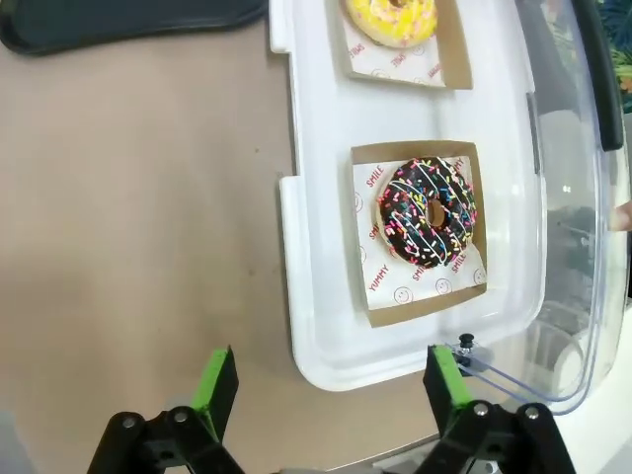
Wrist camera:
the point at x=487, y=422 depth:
8 cm
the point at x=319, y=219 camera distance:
26 cm
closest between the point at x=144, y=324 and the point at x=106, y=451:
the point at x=106, y=451
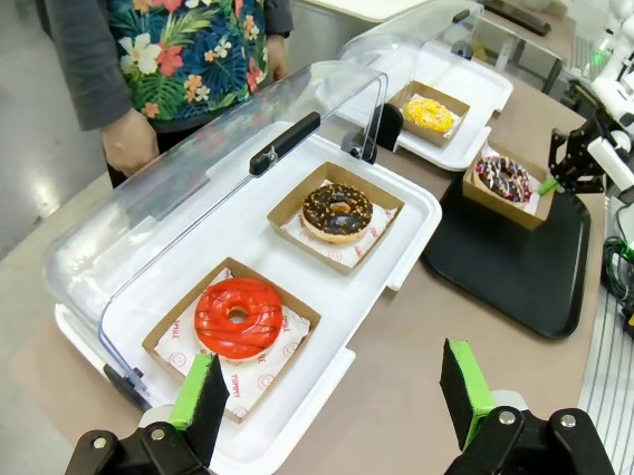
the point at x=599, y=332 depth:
62 cm
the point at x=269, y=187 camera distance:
57 cm
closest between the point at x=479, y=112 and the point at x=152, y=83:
the point at x=152, y=83
